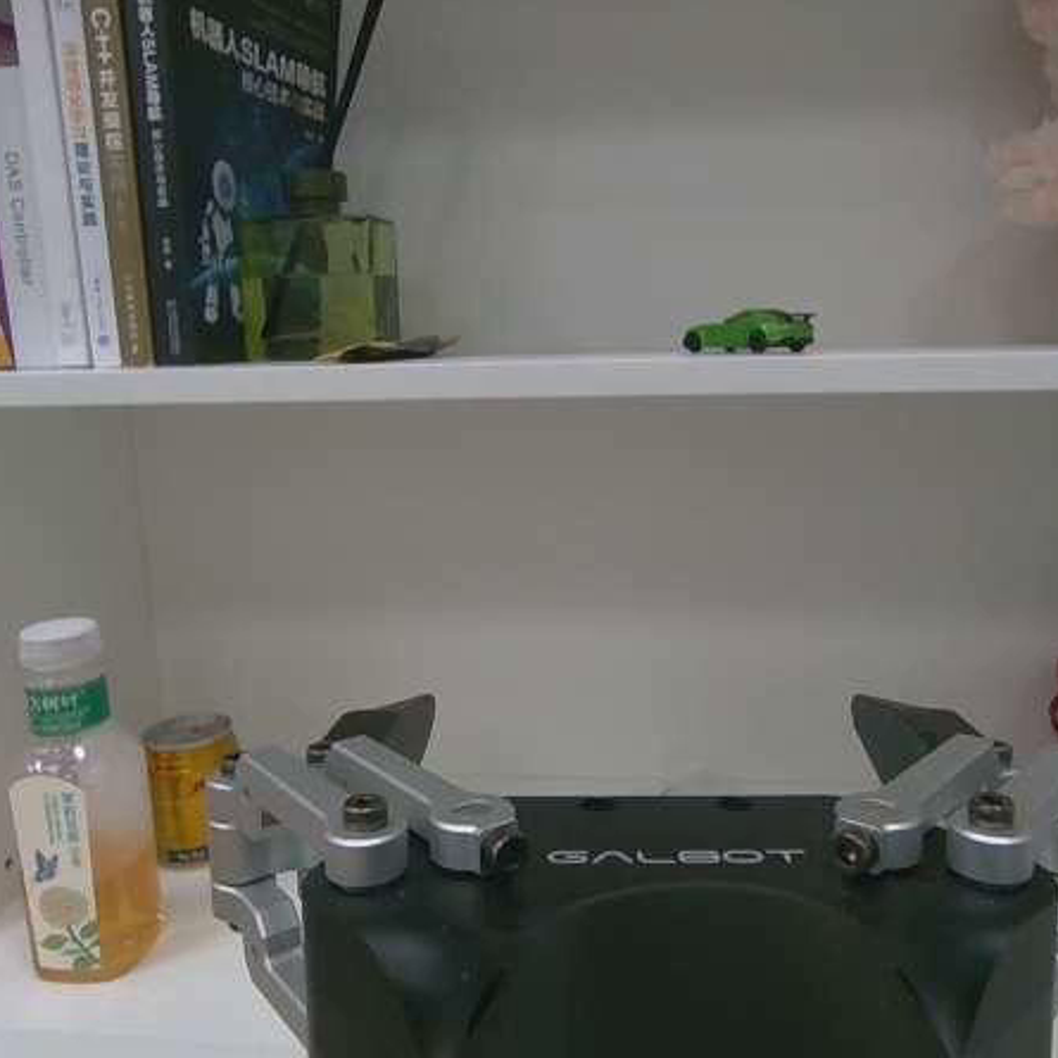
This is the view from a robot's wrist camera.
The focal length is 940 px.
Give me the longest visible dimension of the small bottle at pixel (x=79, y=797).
It comes to about 20.8 centimeters.
